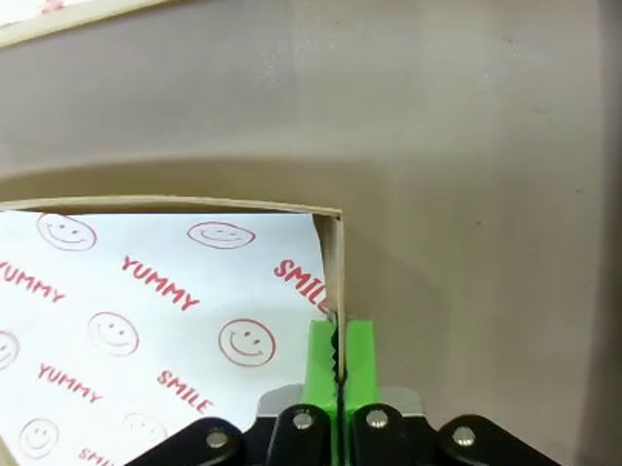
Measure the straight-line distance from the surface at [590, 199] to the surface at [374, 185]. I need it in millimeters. 60
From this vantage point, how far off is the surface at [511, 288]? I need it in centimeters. 15.3
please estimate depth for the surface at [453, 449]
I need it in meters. 0.093
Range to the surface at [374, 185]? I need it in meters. 0.148
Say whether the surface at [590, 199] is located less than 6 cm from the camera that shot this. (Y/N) N
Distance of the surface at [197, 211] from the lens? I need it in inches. 5.9
